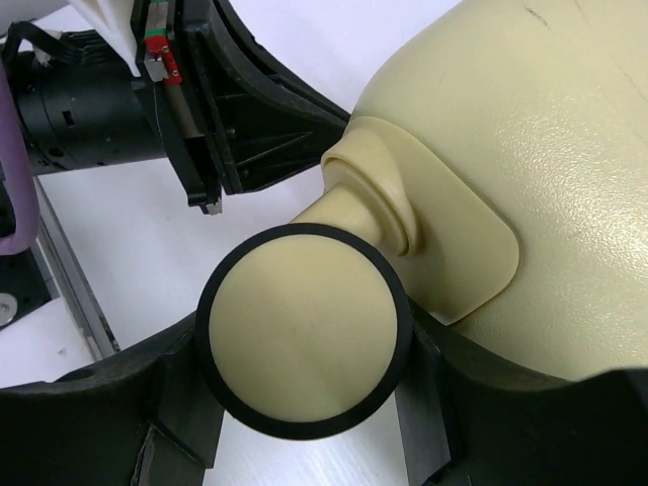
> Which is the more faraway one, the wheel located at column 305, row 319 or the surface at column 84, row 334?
The surface at column 84, row 334.
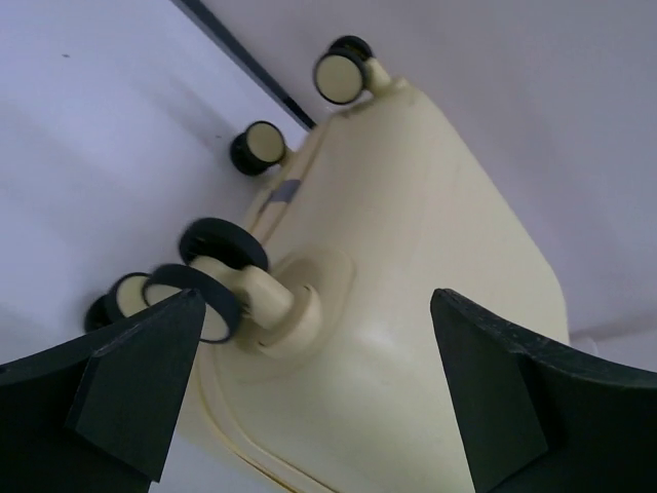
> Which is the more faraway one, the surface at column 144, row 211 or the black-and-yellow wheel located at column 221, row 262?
The surface at column 144, row 211.
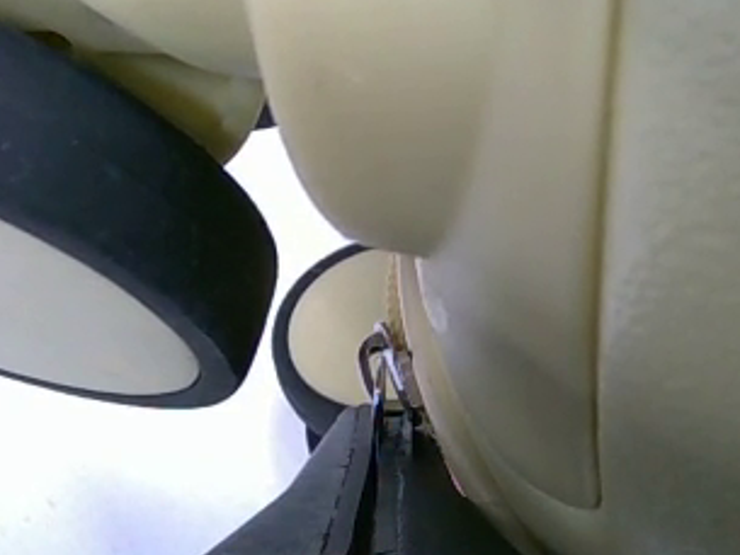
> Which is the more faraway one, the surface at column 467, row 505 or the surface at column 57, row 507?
The surface at column 57, row 507.
